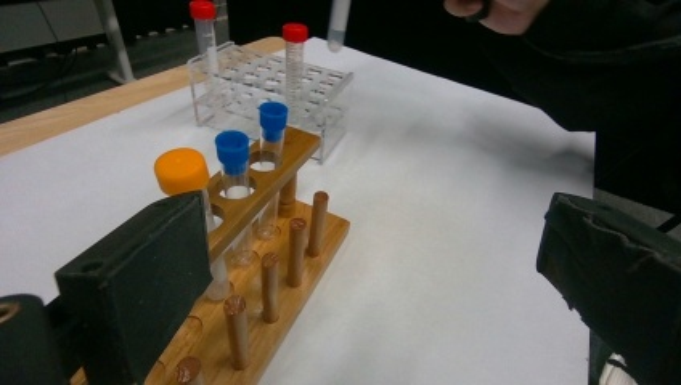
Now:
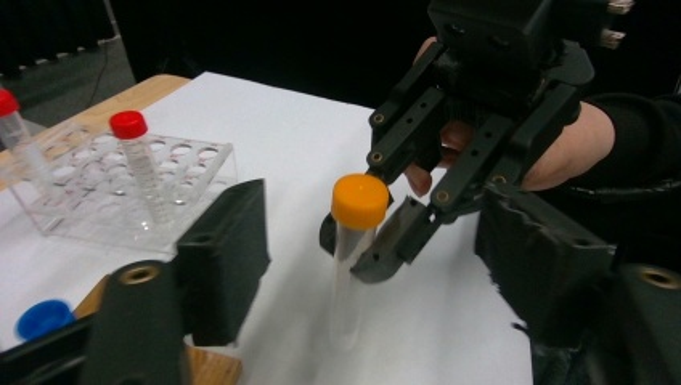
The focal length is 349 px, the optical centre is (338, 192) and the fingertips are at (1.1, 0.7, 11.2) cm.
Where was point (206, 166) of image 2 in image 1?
[333, 85]
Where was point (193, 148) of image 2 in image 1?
[322, 73]
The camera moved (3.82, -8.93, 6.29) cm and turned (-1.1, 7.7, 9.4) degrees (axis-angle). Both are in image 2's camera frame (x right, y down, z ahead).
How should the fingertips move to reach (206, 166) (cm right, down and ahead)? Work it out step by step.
Match in image 1: (333, 85)
Lens distortion: small
With the camera's turn undone = (333, 85) rotated by (1.1, -7.7, -9.4) degrees = (267, 82)
Parallax in y = 82 - 166 = -84 px
Pixels from centre = 82 - 192 = -110 px
Depth = (focal length · move down - pixels from centre · move ahead) / parallax = (349 · (-8.93) - (-110) · 6.29) / (-84) = (-3116.57 - (-691.9)) / (-84) = -2424.67 / (-84) = 28.9 cm
Right of the camera = (x - centre x) · depth / focal length = (206 - 338) · 28.9 / 349 = -10.9 cm
Down from the camera = (y - centre y) · depth / focal length = (166 - 192) · 28.9 / 349 = -2.2 cm
From the fingertips = (right, down, depth) - fingertips = (-10.9, -2.2, 28.9) - (1.1, 0.7, 11.2) = (-12.0, -2.9, 17.7) cm
Between the fingers? no
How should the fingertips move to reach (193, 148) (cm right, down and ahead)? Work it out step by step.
Match in image 1: (322, 73)
Lens distortion: small
With the camera's turn undone = (322, 73) rotated by (1.1, -7.7, -9.4) degrees = (254, 71)
Parallax in y = 71 - 148 = -77 px
Pixels from centre = 71 - 192 = -121 px
Depth = (focal length · move down - pixels from centre · move ahead) / parallax = (349 · (-8.93) - (-121) · 6.29) / (-77) = (-3116.57 - (-761.09)) / (-77) = -2355.48 / (-77) = 30.6 cm
Right of the camera = (x - centre x) · depth / focal length = (193 - 338) · 30.6 / 349 = -12.7 cm
Down from the camera = (y - centre y) · depth / focal length = (148 - 192) · 30.6 / 349 = -3.9 cm
From the fingertips = (right, down, depth) - fingertips = (-12.7, -3.9, 30.6) - (1.1, 0.7, 11.2) = (-13.8, -4.6, 19.4) cm
Between the fingers? no
